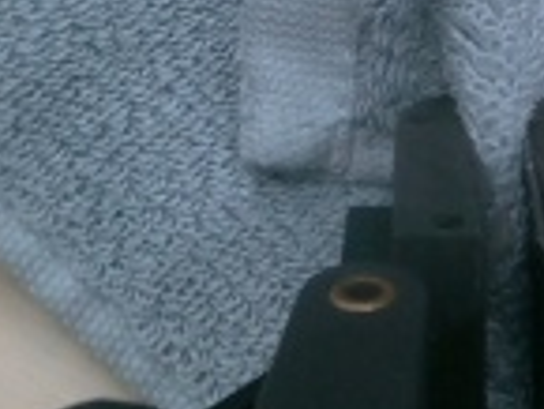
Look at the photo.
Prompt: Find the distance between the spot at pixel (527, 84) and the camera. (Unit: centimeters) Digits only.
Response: 10.3

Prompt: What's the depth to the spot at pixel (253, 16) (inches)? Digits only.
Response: 4.6

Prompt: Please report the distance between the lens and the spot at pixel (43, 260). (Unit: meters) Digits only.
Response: 0.102

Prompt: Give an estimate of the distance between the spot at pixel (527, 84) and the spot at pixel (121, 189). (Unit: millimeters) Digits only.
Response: 53

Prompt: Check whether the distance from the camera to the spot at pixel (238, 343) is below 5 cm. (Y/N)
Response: N.

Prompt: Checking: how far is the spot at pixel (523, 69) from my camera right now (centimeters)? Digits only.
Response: 10.3

